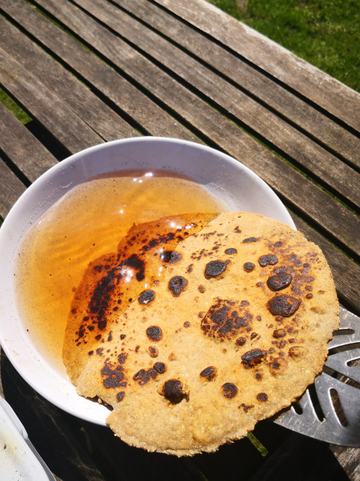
Question: how long is the flatbread at (215, 337)
I need it in inches. Digits only.
Answer: 7.1

Question: Work out how far the flatbread at (215, 337) is from the camera's viewpoint. I need it in inches. Digits only.
Answer: 13.0

